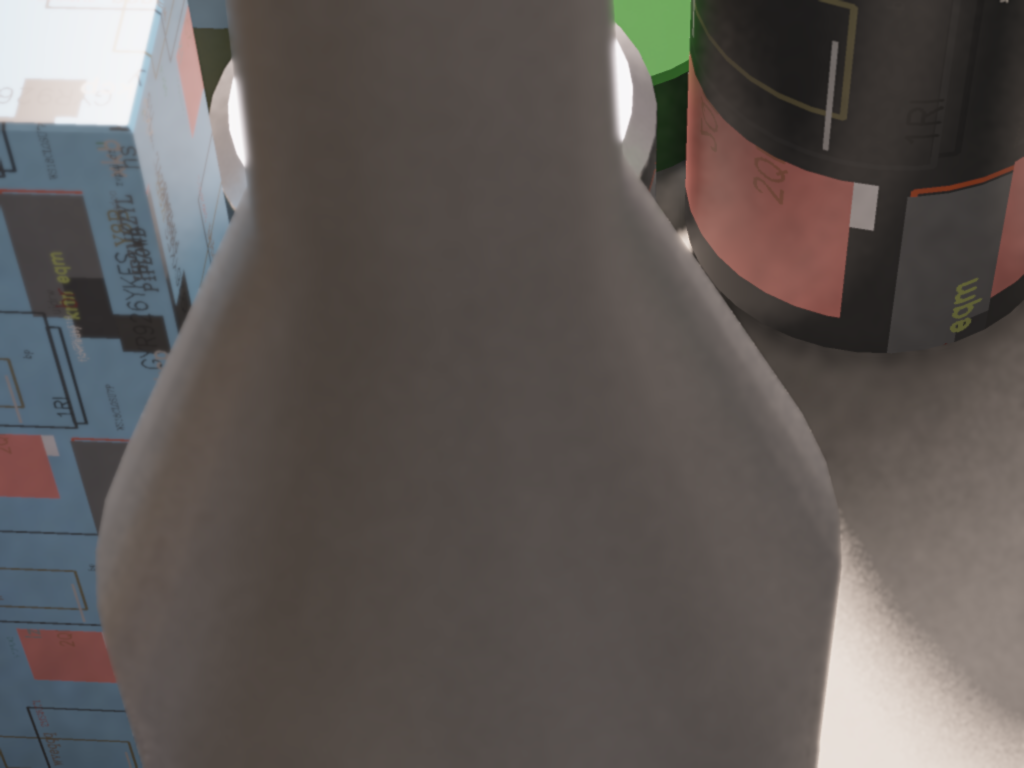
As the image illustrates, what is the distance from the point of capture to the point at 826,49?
43.1cm

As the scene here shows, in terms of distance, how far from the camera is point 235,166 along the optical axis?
1.271 ft

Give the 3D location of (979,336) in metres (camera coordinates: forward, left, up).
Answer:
(0.501, -0.097, 0.010)

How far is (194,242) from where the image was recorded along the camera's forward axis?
1.150 ft

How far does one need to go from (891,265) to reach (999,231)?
22mm

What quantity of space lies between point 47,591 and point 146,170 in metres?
0.103

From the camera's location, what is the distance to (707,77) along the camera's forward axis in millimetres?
465

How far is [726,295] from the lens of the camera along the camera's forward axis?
50.2 cm

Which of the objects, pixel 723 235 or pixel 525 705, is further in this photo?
pixel 723 235

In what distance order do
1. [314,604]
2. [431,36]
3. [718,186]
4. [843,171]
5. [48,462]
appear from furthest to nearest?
1. [718,186]
2. [843,171]
3. [48,462]
4. [314,604]
5. [431,36]

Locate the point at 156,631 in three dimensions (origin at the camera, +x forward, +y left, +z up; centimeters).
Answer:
(22.9, 3.4, -2.3)

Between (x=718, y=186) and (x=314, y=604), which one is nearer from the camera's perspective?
(x=314, y=604)

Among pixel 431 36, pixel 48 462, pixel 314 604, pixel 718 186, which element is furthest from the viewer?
pixel 718 186

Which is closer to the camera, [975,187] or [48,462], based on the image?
[48,462]

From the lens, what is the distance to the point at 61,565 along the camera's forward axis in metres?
0.390

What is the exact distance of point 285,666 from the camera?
0.712 feet

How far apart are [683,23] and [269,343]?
328 millimetres

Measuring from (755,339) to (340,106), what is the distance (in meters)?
0.329

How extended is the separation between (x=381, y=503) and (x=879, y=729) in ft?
0.840

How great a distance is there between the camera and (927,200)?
45.6cm

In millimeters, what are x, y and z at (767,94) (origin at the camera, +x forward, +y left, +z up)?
(448, -47, 54)

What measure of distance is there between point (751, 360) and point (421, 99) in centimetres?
6.5

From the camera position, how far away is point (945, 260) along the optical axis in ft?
1.544
